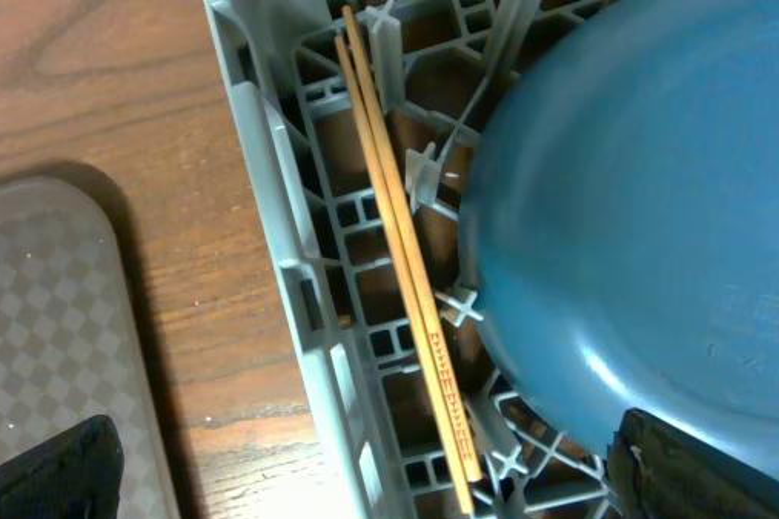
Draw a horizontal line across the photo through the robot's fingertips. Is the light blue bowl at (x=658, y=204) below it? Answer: No.
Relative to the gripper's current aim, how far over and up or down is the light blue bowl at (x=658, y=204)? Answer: Shift it 9.5 cm right and 2.6 cm up.
